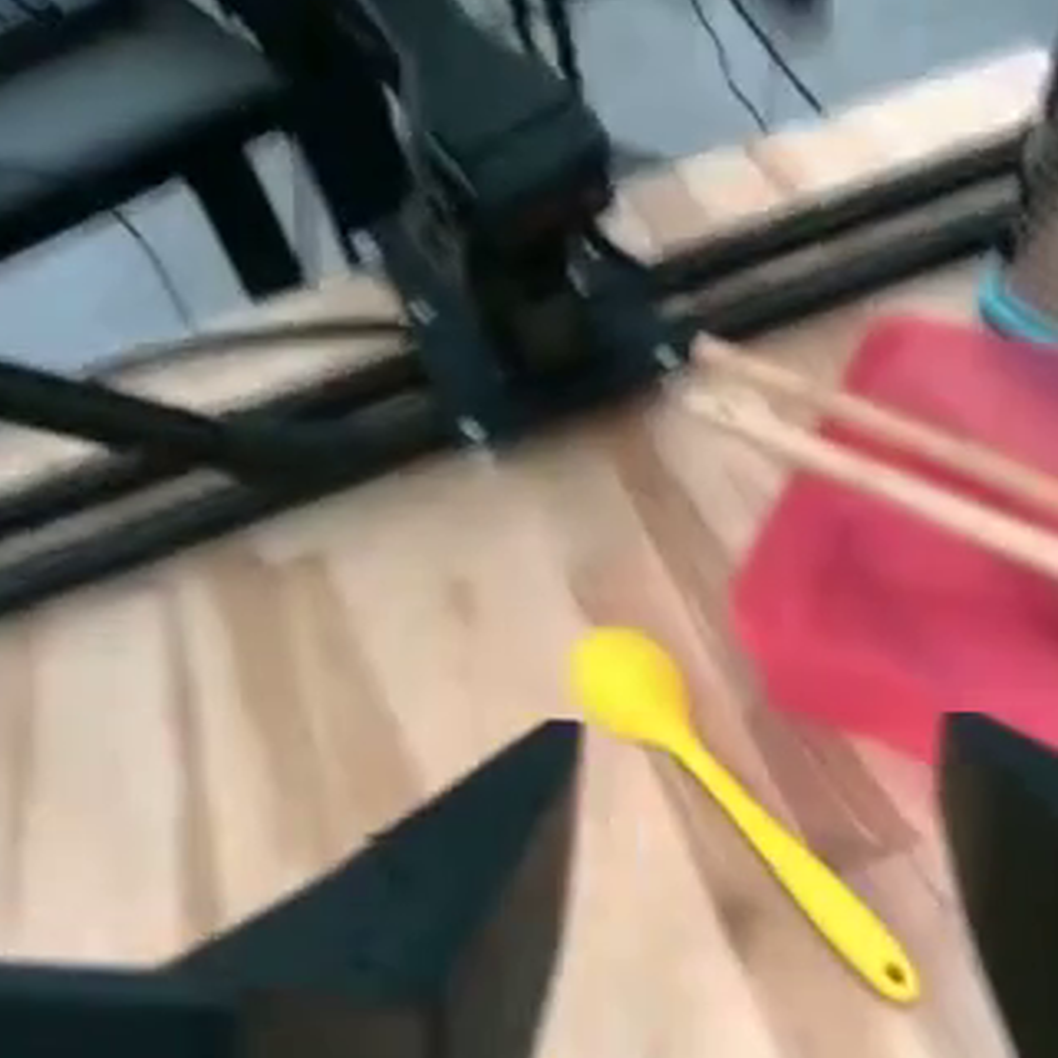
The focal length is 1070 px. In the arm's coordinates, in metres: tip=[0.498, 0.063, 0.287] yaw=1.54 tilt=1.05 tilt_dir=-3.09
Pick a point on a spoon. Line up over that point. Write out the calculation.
Spoon: pixel (739, 812)
Going straight down, the gripper lands: below the image
Gap right in the image: about -0.020 m
Gap up in the image: about 0.137 m
Image right, in the arm's axes = (cos(yaw), sin(yaw)) = (cos(1.54), sin(1.54)) = (0.031, 1.000)
Image up, in the arm's axes = (-sin(yaw), cos(yaw)) = (-1.000, 0.031)
Move = gap right * image right + gap up * image up = -0.020 * (0.031, 1.000) + 0.137 * (-1.000, 0.031) = (-0.138, -0.016) m
New position = tip + move = (0.498, 0.063) + (-0.138, -0.016) = (0.360, 0.047) m
Length of the move = sqrt((-0.138)^2 + (-0.016)^2) = 0.139 m
Lined up before moving (within 0.02 m)? 0.139 >= 0.02, so no
